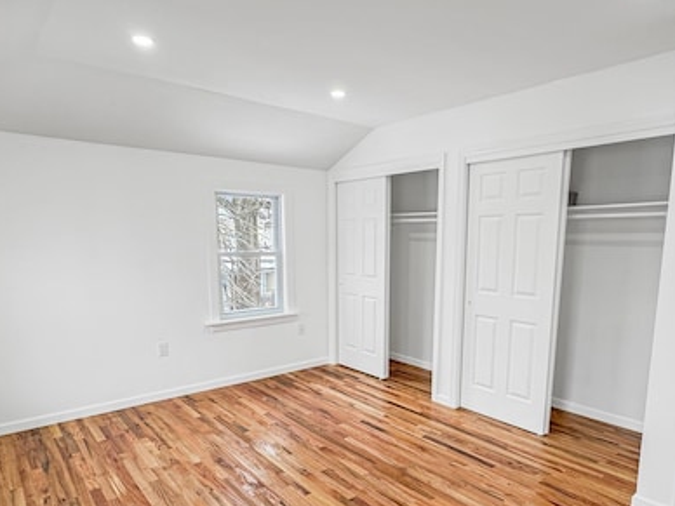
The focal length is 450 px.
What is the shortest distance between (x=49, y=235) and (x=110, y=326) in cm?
84

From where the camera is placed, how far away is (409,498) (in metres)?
2.43

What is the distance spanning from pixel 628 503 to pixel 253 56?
340 cm

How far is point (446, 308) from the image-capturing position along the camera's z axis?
3.87 m

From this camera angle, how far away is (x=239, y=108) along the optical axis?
3.80 metres

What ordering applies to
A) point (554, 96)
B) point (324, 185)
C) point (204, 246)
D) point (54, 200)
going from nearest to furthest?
1. point (554, 96)
2. point (54, 200)
3. point (204, 246)
4. point (324, 185)

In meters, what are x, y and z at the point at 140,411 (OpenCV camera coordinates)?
(-1.71, 1.40, 3.89)

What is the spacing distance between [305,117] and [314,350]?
2.57m

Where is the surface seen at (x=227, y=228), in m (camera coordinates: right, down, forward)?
(-1.08, -0.20, 4.68)

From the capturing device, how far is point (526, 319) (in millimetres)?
3336

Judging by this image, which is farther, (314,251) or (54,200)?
(314,251)

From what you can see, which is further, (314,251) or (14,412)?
(314,251)

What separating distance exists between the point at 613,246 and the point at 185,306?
12.2 ft

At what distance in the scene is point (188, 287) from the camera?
4.34m

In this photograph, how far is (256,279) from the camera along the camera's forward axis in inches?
193

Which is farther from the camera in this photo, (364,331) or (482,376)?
(364,331)

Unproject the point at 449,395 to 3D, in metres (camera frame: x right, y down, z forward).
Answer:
(1.01, 1.28, 3.81)

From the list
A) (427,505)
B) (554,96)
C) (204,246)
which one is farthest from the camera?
(204,246)

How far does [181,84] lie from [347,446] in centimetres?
280

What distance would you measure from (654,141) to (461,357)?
2145mm

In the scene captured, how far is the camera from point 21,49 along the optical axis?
2810 mm

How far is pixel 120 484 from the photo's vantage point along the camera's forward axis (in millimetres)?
2682

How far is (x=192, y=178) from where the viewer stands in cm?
437
